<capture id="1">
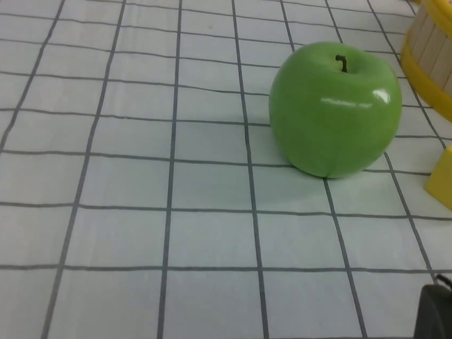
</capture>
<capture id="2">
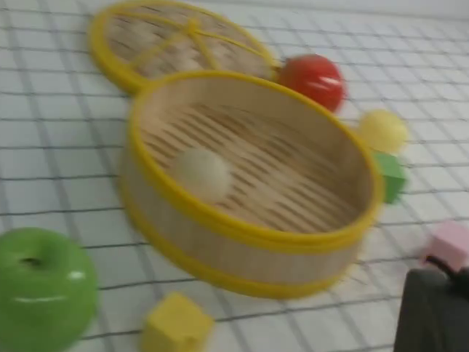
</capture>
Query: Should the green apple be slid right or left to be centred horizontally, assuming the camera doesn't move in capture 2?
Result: right
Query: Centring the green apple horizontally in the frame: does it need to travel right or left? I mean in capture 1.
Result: left
